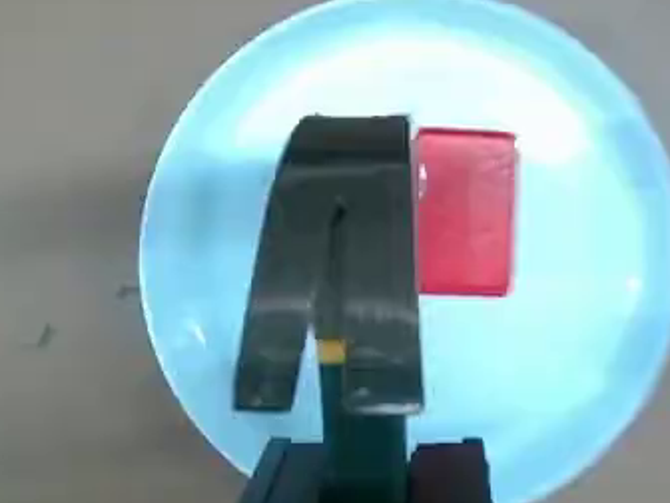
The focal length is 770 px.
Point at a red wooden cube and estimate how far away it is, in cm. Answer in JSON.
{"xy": [467, 210], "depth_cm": 23.5}
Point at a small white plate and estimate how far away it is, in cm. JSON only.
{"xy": [579, 328], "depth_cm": 28.7}
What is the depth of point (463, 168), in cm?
23.4
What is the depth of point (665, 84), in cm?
28.6
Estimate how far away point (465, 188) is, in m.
0.23
